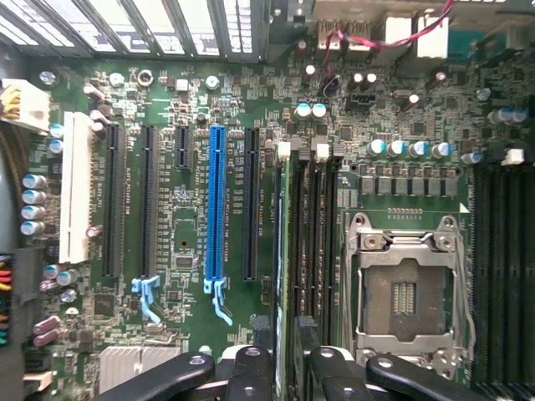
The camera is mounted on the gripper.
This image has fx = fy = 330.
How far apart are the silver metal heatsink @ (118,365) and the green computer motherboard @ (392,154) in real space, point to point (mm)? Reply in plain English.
Around 207 mm.

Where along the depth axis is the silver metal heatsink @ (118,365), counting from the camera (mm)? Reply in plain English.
Maybe 190 mm.

